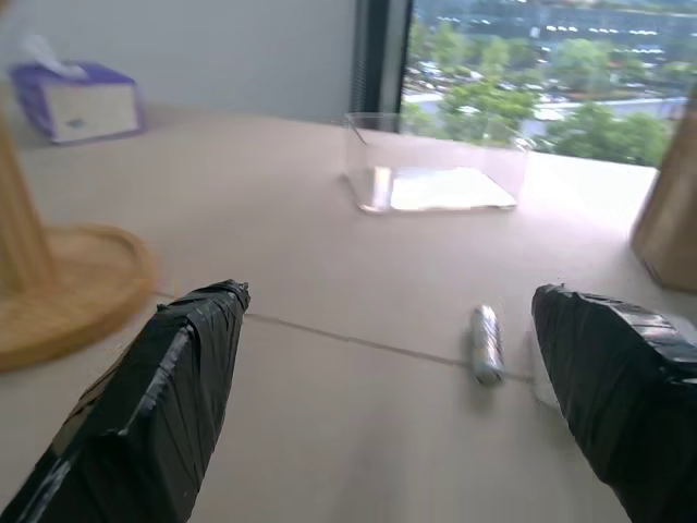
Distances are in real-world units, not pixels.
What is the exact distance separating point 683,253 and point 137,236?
37.8 cm

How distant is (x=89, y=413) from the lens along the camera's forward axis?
2.22 inches

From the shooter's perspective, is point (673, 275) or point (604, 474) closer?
point (604, 474)

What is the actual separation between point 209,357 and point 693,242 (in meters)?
0.311

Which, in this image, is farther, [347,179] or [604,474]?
[347,179]

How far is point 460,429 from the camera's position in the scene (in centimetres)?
19.0

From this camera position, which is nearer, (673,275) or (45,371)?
(45,371)

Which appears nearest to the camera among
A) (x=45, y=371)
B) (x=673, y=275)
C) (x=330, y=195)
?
(x=45, y=371)

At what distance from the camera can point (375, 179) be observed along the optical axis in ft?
1.273

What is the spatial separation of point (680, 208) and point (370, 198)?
218 millimetres

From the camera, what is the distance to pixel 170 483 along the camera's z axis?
0.062 m

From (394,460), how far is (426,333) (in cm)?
8.4

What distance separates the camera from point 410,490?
165mm

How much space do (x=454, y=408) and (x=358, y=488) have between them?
6.1cm

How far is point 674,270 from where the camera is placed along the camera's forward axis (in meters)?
0.277

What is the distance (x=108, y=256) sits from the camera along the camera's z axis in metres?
0.278

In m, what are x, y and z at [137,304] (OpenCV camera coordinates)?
(-0.117, 0.025, 0.244)

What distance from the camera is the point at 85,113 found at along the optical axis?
0.489 meters

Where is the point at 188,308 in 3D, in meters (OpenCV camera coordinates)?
(-0.028, 0.009, 0.077)

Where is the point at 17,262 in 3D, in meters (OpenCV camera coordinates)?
(-0.168, 0.000, 0.221)

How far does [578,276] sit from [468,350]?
124 mm

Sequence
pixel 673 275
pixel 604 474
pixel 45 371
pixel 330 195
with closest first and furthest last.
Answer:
pixel 604 474, pixel 45 371, pixel 673 275, pixel 330 195

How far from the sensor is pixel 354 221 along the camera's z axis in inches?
14.27
